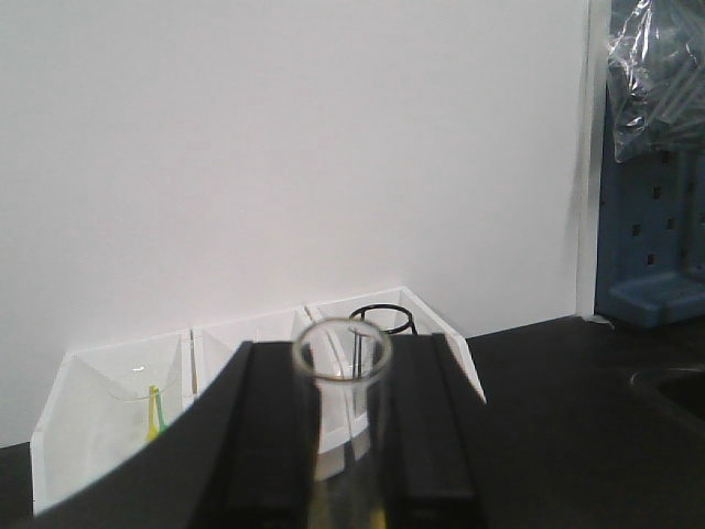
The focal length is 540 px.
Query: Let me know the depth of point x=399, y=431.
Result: ~0.084 m
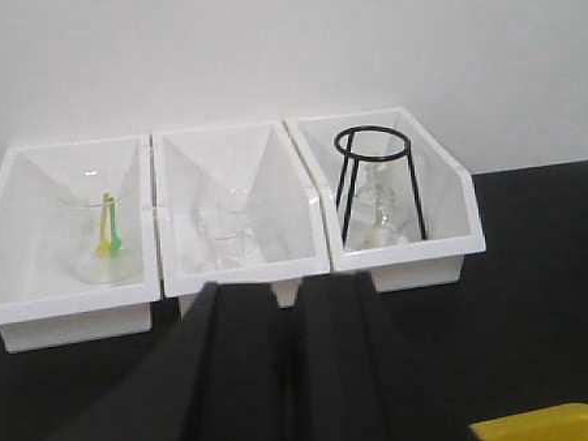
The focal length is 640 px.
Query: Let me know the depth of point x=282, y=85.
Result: ~0.752 m
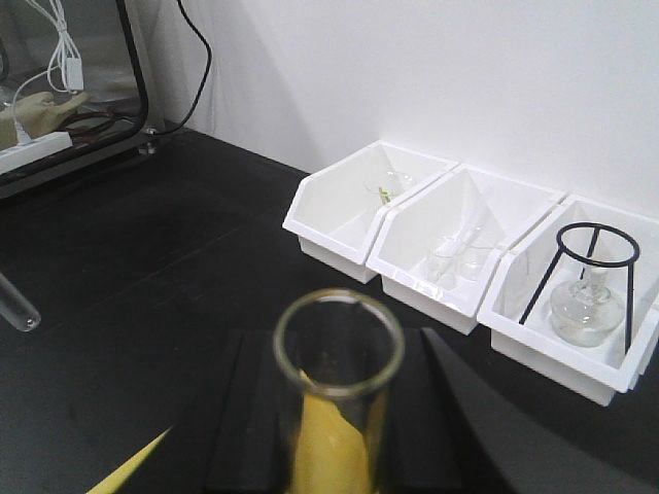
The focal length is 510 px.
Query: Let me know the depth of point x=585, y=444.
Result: ~0.498 m
